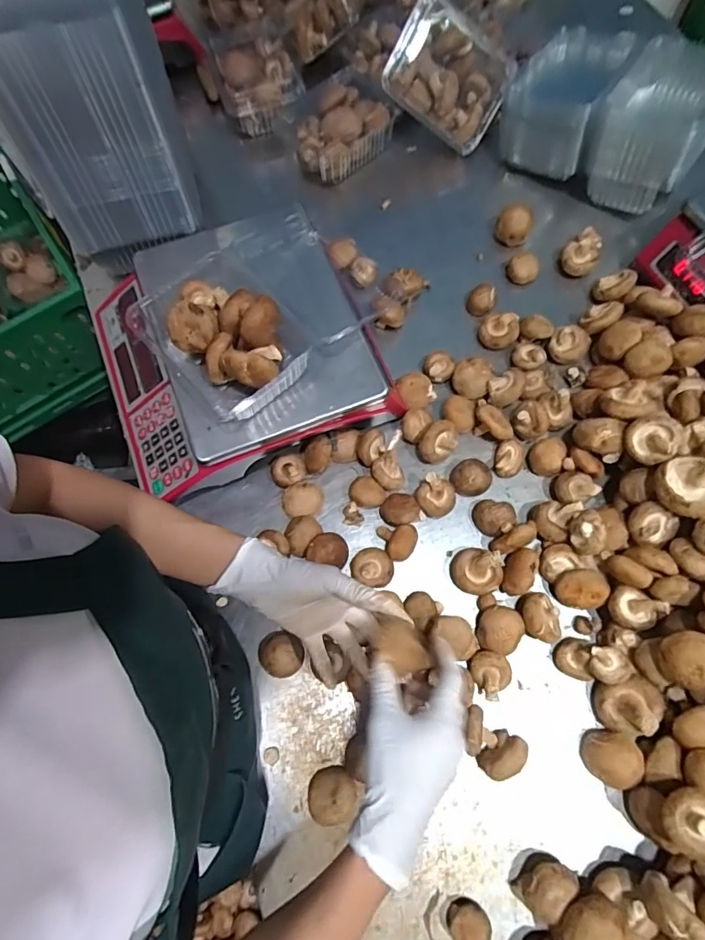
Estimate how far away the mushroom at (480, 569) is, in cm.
53.6
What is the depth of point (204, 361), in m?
0.465
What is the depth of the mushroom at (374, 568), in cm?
54.3
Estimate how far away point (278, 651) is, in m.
0.507
